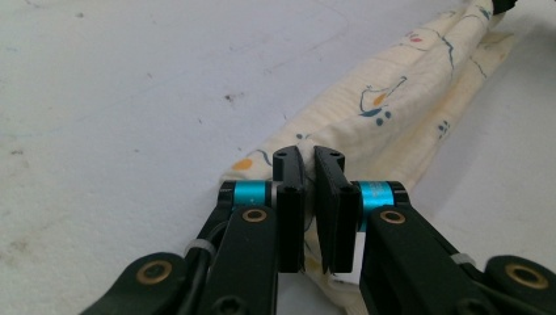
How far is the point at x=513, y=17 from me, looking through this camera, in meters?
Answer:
0.327 m
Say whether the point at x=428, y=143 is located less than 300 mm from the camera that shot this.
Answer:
yes
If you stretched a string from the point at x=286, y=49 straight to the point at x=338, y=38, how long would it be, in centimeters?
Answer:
5.4 cm
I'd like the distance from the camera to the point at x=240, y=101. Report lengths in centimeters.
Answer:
18.6 cm
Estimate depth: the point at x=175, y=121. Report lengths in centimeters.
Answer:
16.9 cm
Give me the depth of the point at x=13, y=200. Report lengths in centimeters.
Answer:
12.9 cm
